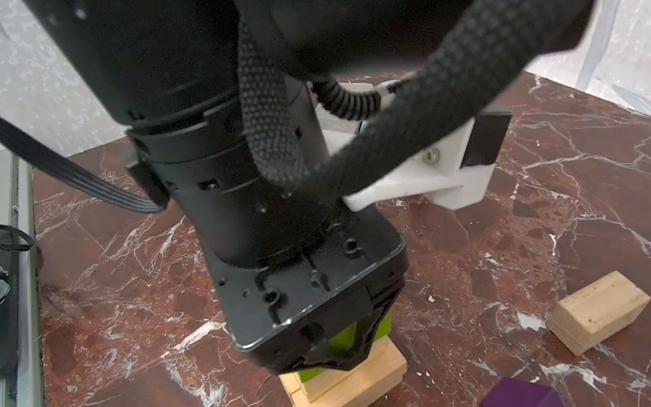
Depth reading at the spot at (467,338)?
About 27.1 cm
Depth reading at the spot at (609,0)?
About 50.7 cm
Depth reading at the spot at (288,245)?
About 13.2 cm
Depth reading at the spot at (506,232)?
About 34.8 cm
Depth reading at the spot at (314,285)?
About 12.7 cm
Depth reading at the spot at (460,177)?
About 16.6 cm
